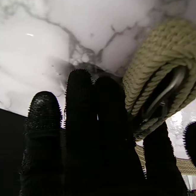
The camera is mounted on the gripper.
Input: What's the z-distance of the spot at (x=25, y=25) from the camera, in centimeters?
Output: approx. 10.3 cm
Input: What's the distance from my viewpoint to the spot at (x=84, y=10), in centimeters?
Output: approx. 9.1 cm
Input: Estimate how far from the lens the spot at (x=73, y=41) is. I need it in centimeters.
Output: approx. 10.9 cm
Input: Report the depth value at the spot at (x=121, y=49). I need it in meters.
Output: approx. 0.110 m
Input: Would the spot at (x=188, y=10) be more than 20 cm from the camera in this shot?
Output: no
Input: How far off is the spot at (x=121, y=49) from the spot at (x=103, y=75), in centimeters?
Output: approx. 2.9 cm
